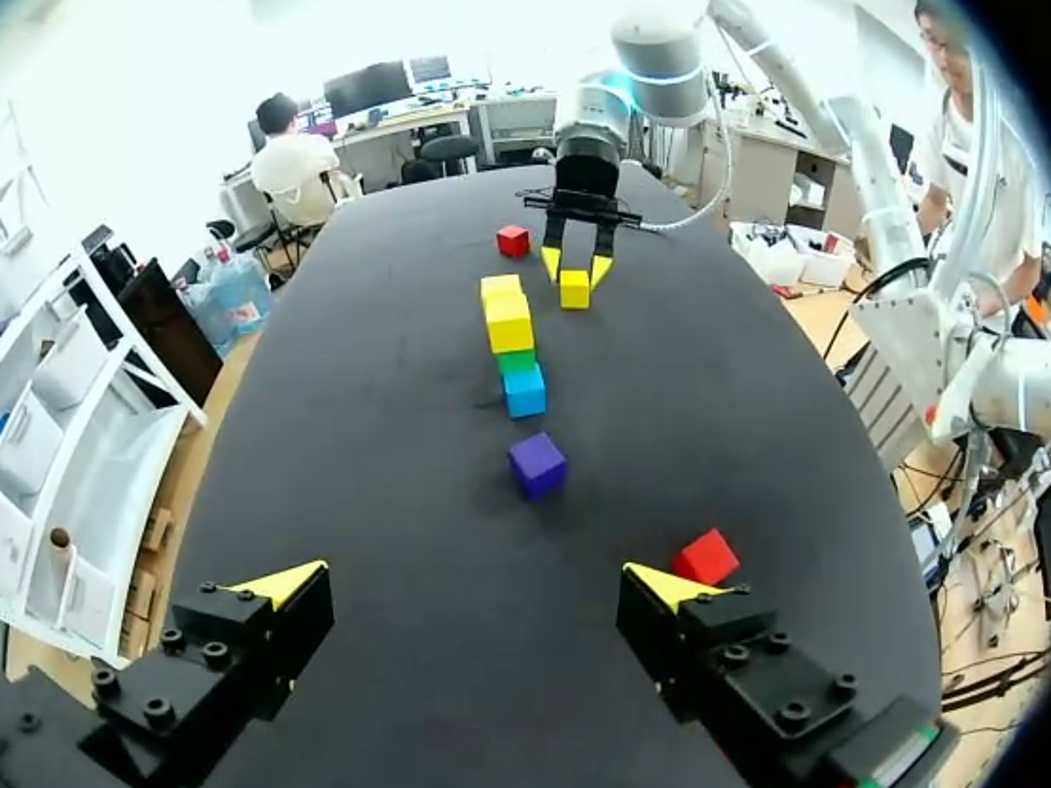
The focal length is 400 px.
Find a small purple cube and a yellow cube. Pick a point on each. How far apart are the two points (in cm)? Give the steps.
Small purple cube: at (540, 466), depth ≈ 26.5 cm
Yellow cube: at (506, 311), depth ≈ 27.7 cm
Difference across the image ≈ 11.1 cm
Depth difference = 27.7 − 26.5 = 1.2 cm
Straight-line distance = √(difference across the image² + depth difference²) = √(11.1² + 1.2²) = 11.2 cm
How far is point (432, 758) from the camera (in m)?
0.18
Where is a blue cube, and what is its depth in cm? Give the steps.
Location: (523, 385)
Edge pixels: (521, 371), (529, 415)
Size in the image = √((529 − 521)² + (415 − 371)²) = 45 px
Actual size ≈ 3.7 cm
Distance = focal length × actual size / size in the image = 400 × 3.7 / 45 = 32.9 cm
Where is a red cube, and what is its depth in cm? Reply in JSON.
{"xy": [705, 561], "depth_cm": 20.3}
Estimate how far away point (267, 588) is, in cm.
8.5
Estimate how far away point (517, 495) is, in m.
0.29
